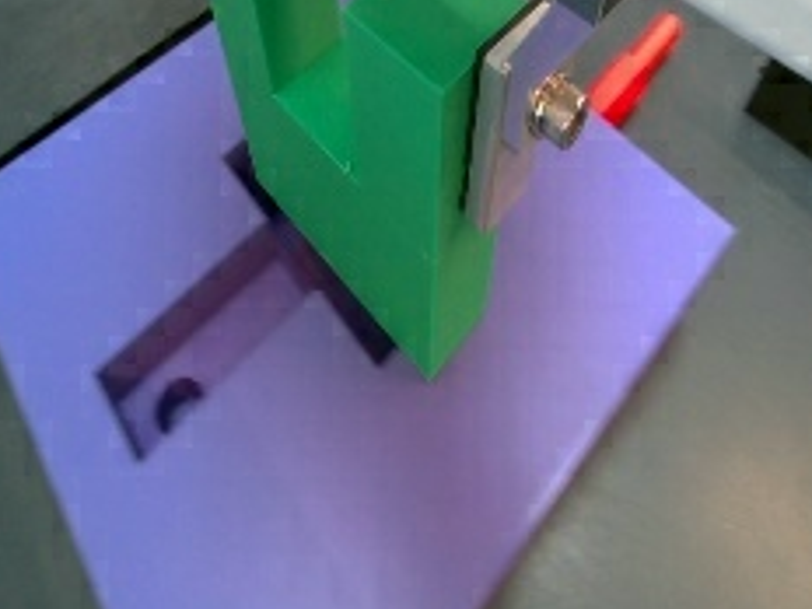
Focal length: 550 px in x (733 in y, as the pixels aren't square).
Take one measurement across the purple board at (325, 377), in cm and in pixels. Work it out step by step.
Real size ≈ 23.9 cm
Edges: (14, 166), (538, 522)
Size in pixels = √((538 − 14)² + (522 − 166)²) = 633 px
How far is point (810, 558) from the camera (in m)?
0.211
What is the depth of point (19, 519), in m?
0.225
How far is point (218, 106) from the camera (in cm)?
25.0
